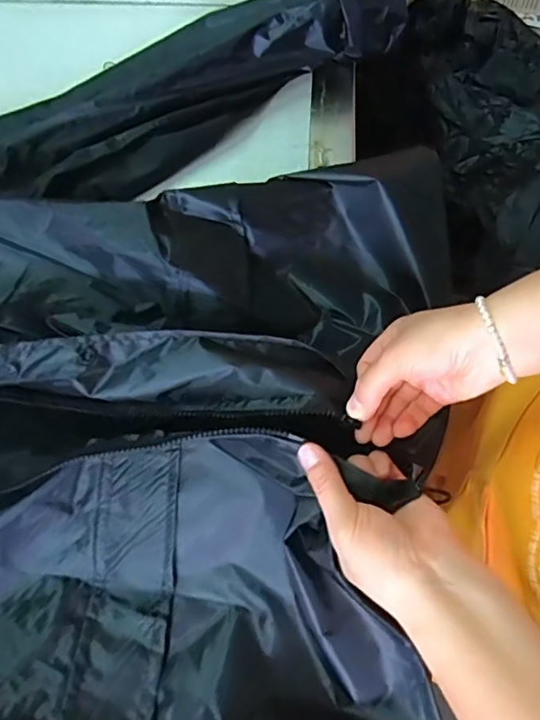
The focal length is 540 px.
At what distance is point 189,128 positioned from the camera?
543mm

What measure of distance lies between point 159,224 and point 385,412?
0.23m

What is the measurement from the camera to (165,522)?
442 millimetres

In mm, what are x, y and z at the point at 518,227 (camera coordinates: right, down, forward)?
(414, -218, 823)

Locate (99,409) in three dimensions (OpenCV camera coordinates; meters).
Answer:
(-0.119, 0.030, 0.423)

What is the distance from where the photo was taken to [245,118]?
0.57 meters

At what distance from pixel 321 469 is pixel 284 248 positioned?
0.20 metres

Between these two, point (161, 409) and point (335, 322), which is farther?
point (335, 322)

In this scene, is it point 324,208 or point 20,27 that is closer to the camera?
point 324,208

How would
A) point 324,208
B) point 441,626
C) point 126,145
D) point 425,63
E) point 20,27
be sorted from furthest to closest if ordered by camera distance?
point 425,63, point 20,27, point 126,145, point 324,208, point 441,626

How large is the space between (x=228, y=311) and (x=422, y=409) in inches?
6.80

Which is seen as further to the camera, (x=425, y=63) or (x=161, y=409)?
(x=425, y=63)

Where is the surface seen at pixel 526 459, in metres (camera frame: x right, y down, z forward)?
(0.180, 0.068, 0.373)

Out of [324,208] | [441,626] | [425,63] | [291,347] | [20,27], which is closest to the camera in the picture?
[441,626]

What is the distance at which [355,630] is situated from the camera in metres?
0.39

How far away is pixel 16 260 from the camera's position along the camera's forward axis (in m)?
0.47

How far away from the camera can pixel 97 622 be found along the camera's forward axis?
0.45 metres

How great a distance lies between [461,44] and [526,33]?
0.13 metres

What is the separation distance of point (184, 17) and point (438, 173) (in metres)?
0.41

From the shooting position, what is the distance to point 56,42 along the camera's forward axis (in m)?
0.65

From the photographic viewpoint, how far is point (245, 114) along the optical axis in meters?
0.57

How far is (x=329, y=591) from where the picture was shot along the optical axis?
38.8 cm

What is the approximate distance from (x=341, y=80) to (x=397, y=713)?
0.59 meters
